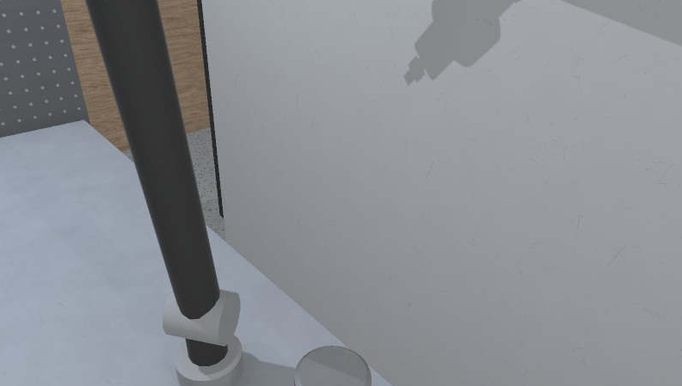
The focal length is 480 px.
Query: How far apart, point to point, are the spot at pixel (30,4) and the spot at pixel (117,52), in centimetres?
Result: About 92.4 centimetres
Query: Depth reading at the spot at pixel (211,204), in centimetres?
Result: About 244.0 centimetres
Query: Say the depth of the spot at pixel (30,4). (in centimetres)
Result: About 101.1 centimetres
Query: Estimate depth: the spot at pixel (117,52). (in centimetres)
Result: About 30.8 centimetres
